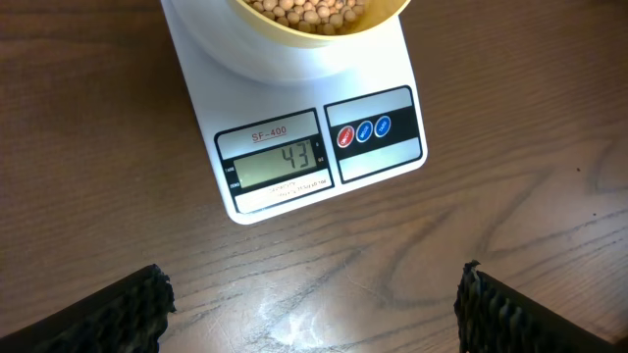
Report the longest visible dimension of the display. The maximum extent of the display is roughly 51 millimetres.
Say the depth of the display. The estimated depth of the display from the camera is 210 millimetres.
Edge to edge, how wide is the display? The real-world width of the display is close to 18 millimetres.
